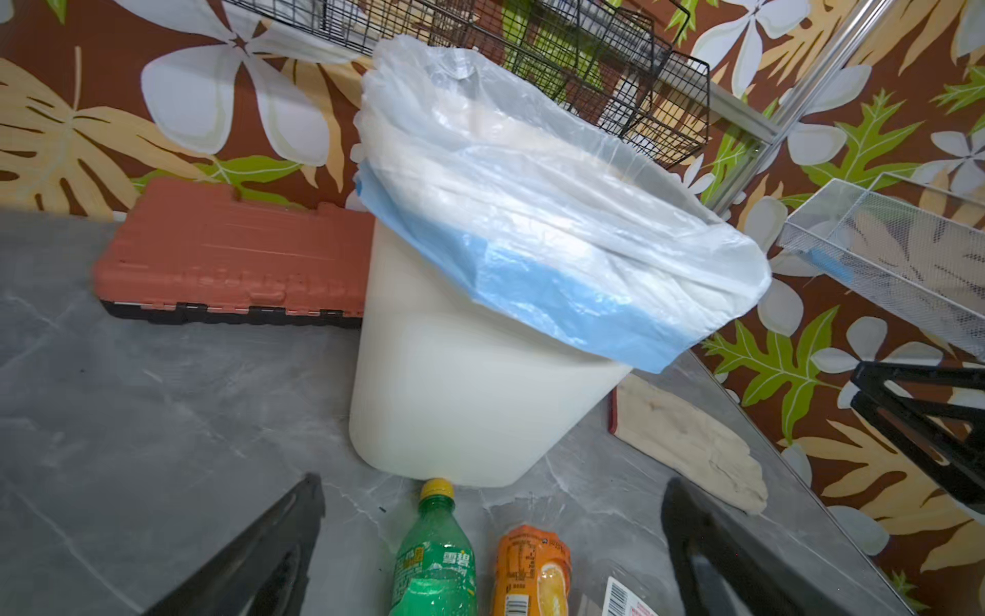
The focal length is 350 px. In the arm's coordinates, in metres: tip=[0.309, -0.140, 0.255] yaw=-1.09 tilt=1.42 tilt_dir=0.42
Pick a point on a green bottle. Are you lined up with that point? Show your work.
Green bottle: pixel (436, 559)
Spot straight below the gripper: below the image
Offset right in the image ≈ 0.036 m
Offset up in the image ≈ 0.054 m
Image right, in the arm's axes = (cos(yaw), sin(yaw)) = (cos(-1.09), sin(-1.09)) = (0.462, -0.887)
Image up, in the arm's axes = (-sin(yaw), cos(yaw)) = (0.887, 0.462)
Move = offset right * image right + offset up * image up = 0.036 * (0.462, -0.887) + 0.054 * (0.887, 0.462) = (0.065, -0.007) m
Target = tip + move = (0.309, -0.140) + (0.065, -0.007) = (0.374, -0.147) m
Distance to move = sqrt(0.065^2 + (-0.007)^2) = 0.065 m
Lined up (within 0.02 m)? 0.065 >= 0.02, so no
